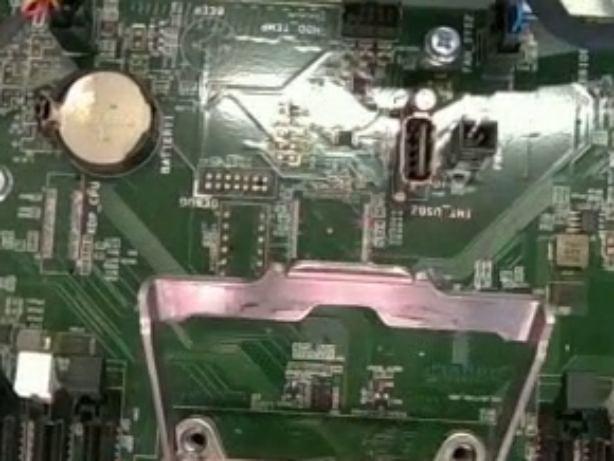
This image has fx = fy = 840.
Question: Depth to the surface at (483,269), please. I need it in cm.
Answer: 17.9 centimetres

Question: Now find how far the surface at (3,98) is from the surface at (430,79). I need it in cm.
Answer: 9.2 centimetres

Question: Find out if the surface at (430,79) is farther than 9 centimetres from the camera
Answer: yes

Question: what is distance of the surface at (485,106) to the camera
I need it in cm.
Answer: 18.5 centimetres

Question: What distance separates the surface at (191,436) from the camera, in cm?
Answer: 17.1 centimetres

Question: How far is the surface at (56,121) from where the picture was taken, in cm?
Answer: 17.8 centimetres

